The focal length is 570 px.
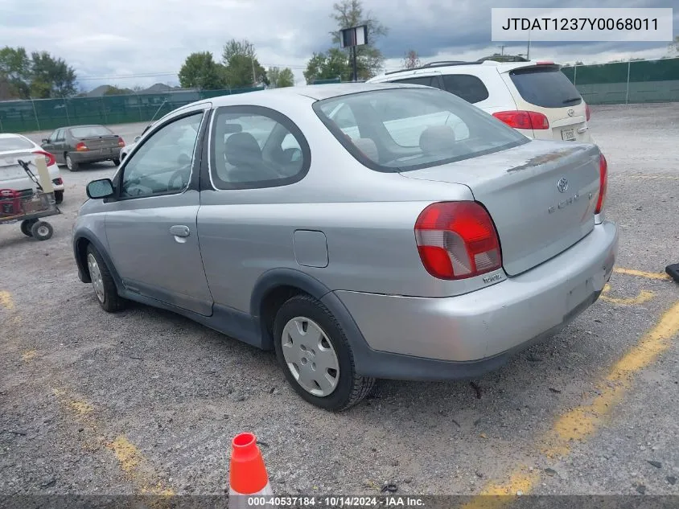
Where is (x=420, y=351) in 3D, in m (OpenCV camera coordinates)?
(0.36, 0.43, 2.53)

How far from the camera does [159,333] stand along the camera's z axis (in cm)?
446

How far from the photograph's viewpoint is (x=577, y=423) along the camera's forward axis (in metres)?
2.83

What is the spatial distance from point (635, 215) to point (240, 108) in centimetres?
520

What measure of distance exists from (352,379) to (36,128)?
39.9m

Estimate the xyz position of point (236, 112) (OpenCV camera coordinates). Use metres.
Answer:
(-0.63, -0.87, 3.46)

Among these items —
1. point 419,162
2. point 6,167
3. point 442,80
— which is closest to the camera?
point 419,162

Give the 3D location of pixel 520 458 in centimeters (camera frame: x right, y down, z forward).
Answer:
(83, 94, 261)

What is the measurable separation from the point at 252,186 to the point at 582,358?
2.24 m

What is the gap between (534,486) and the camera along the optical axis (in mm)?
2421

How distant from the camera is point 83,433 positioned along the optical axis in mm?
3112

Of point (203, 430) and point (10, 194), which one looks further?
point (10, 194)

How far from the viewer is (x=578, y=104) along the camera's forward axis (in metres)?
6.82

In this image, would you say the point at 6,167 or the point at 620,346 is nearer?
the point at 620,346

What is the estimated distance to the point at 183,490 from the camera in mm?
2592

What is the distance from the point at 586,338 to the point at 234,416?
7.52 feet

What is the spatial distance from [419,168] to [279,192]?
75 centimetres

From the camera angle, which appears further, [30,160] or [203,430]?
[30,160]

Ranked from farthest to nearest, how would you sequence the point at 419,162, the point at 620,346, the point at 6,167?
1. the point at 6,167
2. the point at 620,346
3. the point at 419,162

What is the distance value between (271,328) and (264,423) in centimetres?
55

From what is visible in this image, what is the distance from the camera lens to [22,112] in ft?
118

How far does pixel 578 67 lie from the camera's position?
29085 millimetres

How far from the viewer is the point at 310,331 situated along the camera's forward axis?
9.75 feet
